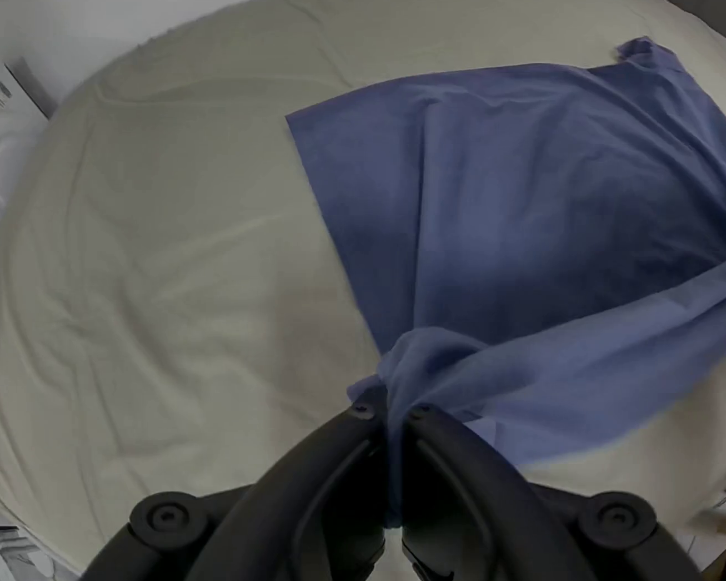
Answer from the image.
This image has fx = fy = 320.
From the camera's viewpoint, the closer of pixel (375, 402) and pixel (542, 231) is pixel (375, 402).
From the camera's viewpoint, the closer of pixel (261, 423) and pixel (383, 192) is pixel (261, 423).
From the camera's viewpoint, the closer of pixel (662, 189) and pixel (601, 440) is pixel (601, 440).
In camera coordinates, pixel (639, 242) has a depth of 19.4 cm.
